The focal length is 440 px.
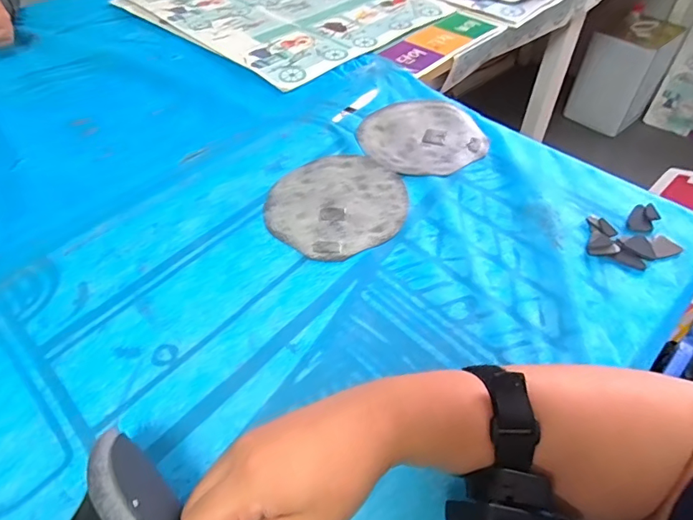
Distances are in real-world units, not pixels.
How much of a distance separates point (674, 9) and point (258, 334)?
7.978 ft

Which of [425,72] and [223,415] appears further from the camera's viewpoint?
[425,72]

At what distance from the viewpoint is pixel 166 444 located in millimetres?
327

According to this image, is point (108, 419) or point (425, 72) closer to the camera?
point (108, 419)

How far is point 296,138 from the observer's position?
573 millimetres

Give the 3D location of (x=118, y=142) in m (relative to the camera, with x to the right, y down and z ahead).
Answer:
(-0.307, -0.158, 0.598)

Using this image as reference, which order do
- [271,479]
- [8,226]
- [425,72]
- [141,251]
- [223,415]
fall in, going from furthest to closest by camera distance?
[425,72] > [8,226] > [141,251] > [223,415] > [271,479]

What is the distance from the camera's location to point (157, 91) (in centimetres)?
67.3

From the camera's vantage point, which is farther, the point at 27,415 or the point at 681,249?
the point at 681,249

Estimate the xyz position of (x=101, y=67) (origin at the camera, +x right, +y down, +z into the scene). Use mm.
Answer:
(-403, -317, 733)

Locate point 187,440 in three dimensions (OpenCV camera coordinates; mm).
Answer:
(-117, 133, 329)

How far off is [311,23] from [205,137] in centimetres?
36.7

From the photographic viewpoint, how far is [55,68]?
748 millimetres

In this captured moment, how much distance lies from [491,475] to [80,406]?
1.025 feet

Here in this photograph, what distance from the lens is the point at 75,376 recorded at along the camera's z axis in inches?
14.73

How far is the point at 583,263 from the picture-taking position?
41.6 centimetres

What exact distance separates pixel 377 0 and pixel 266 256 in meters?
0.68

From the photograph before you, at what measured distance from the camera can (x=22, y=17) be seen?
0.94m

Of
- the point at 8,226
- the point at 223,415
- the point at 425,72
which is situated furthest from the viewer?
the point at 425,72

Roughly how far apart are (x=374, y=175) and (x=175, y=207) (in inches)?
9.02

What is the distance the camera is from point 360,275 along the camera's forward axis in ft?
1.39

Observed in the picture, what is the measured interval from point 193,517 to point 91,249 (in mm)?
347

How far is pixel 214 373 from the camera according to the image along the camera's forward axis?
365mm
